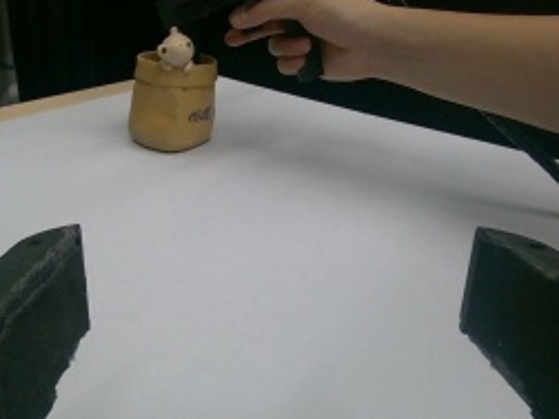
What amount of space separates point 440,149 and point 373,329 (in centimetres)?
33.3

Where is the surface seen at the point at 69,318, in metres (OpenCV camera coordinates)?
(-0.040, 0.021, 0.088)

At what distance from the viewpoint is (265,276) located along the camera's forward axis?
29.2 cm

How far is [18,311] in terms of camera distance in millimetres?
68

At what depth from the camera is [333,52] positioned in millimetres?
427

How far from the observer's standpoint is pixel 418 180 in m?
0.458

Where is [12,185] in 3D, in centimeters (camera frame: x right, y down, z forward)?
(-20.0, -1.8, 34.2)

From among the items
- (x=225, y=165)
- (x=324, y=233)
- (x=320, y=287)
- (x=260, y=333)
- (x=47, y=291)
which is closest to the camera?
(x=47, y=291)

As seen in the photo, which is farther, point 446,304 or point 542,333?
point 446,304

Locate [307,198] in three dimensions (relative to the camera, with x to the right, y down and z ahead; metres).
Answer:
(0.021, -0.009, 0.395)

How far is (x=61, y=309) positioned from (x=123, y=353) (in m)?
0.148

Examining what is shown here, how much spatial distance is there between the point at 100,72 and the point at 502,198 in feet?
5.057

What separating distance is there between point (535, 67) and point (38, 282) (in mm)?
374

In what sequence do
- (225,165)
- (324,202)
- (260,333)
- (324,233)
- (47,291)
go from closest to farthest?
1. (47,291)
2. (260,333)
3. (324,233)
4. (324,202)
5. (225,165)

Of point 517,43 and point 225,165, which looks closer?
point 517,43

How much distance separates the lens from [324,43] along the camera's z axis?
0.430 metres

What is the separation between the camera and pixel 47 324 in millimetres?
78

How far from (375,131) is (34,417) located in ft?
1.740

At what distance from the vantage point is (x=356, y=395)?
8.71 inches

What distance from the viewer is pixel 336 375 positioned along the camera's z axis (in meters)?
0.230

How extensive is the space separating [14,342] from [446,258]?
316 mm

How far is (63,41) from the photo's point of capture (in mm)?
2177

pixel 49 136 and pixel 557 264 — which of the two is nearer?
pixel 557 264
